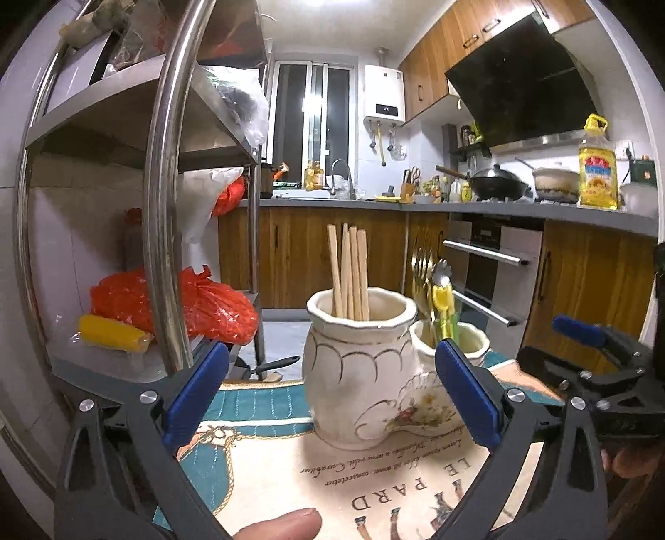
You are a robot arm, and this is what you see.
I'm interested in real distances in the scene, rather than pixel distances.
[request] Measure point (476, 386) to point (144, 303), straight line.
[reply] Straight line: 18.5 in.
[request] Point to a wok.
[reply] (499, 187)
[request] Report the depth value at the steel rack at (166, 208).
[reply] Estimated at 8.0 in.
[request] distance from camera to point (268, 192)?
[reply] I'd estimate 64.7 in.
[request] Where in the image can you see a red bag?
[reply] (216, 308)
